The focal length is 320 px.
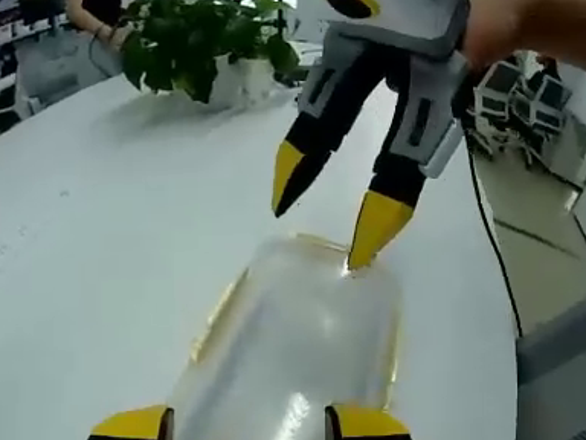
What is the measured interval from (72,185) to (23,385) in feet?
1.08

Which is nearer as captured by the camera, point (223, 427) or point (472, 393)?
point (223, 427)

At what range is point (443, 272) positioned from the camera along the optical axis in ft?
1.07

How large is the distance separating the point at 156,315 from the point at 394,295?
0.726 feet

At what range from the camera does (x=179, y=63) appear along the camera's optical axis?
541 millimetres

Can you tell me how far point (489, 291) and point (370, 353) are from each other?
0.17 meters

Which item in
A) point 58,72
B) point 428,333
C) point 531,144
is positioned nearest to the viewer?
point 428,333

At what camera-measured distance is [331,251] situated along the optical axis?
335 mm

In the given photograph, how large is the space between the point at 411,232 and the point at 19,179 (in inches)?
25.73

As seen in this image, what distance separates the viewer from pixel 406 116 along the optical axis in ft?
0.52

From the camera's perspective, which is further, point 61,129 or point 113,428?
point 61,129

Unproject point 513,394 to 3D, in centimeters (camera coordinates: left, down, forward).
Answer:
(-20.5, 14.8, 21.0)

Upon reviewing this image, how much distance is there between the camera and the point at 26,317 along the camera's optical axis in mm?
231

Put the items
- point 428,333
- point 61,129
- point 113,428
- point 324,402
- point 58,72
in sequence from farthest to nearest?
1. point 58,72
2. point 61,129
3. point 428,333
4. point 324,402
5. point 113,428

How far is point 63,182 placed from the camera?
1.388 ft

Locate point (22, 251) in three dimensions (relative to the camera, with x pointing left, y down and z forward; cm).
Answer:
(33.7, 2.9, 30.0)

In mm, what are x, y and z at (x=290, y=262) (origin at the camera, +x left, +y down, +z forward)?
(2, 41, 320)

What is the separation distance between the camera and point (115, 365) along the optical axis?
0.21 meters

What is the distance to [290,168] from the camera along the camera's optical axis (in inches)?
8.03

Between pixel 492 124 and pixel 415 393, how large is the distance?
3266 mm

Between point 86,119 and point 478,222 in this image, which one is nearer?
point 478,222

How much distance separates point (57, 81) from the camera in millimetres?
1863

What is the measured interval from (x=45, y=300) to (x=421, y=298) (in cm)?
38.2
